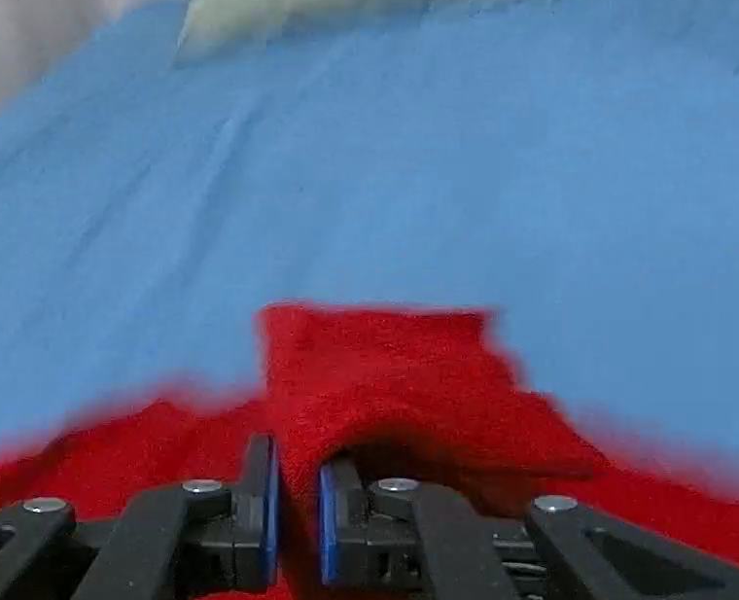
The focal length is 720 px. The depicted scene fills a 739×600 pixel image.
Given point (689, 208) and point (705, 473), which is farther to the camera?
point (689, 208)

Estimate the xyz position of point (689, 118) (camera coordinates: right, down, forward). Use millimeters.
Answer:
(280, -156, 568)

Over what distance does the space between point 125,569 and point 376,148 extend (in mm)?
593

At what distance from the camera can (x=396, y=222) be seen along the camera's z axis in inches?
20.31

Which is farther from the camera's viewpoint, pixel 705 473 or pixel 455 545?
pixel 705 473

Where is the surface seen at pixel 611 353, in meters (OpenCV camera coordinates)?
(0.124, 0.027, 0.353)

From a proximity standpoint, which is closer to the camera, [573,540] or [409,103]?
[573,540]

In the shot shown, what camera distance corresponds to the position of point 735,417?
29.6 centimetres

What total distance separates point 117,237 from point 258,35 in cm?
52.4

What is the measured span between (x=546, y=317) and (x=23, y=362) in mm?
342

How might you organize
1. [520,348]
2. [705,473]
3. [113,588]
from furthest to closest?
[520,348] → [705,473] → [113,588]

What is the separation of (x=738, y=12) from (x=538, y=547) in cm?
92.2

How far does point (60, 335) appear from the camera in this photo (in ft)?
1.564

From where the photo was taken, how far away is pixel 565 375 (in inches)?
13.71

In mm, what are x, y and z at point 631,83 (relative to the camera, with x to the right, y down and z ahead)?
(261, -211, 656)

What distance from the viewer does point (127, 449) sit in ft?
1.181

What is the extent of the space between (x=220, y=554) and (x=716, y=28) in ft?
2.853

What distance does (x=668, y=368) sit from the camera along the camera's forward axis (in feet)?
1.096

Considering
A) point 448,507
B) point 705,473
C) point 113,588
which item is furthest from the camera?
point 705,473

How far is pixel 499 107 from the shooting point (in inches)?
26.26

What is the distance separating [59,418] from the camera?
0.394 metres

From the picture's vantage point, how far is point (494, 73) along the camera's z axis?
29.53 inches
